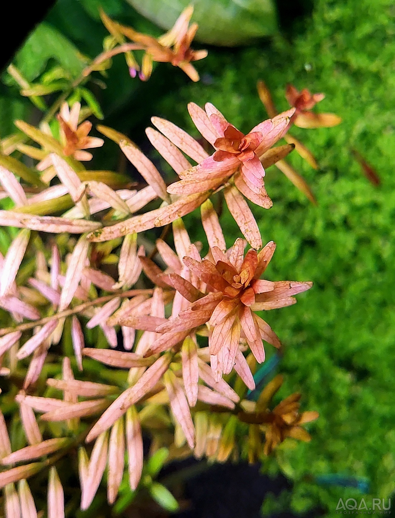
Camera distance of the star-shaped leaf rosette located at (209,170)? 8.3 cm
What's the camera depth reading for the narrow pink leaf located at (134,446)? 9.8 cm
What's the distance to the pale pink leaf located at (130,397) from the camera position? 9.1 cm
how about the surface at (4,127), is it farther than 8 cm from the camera Yep
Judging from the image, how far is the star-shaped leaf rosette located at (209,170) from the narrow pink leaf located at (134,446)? 5.1 cm
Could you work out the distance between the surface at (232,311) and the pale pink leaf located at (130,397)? 2.4 cm
